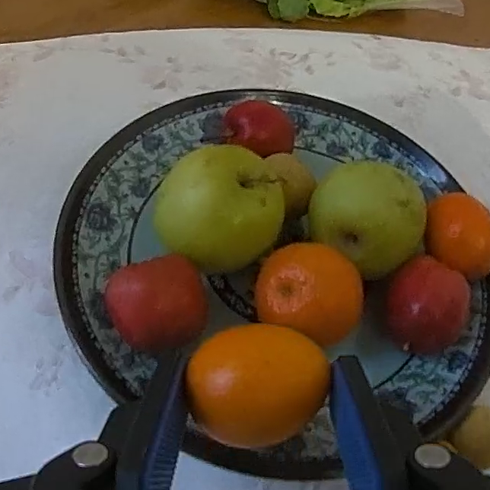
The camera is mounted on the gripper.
- narrower than 59 mm, the orange located at x=256, y=380?
- yep
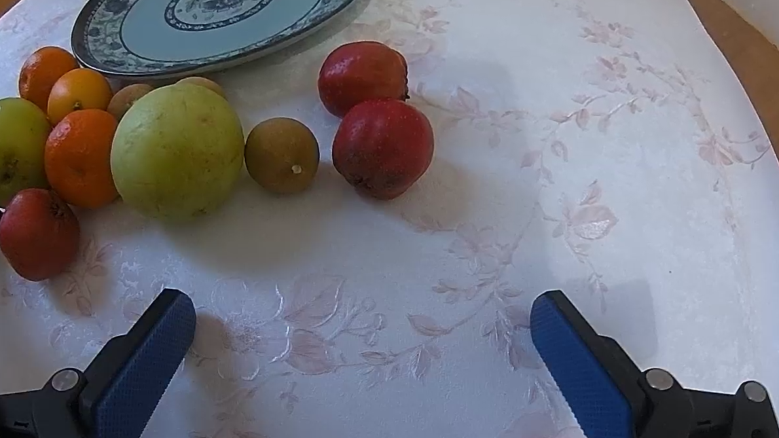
- narrower than 50 mm, the red fruit located at x=383, y=142?
- yep
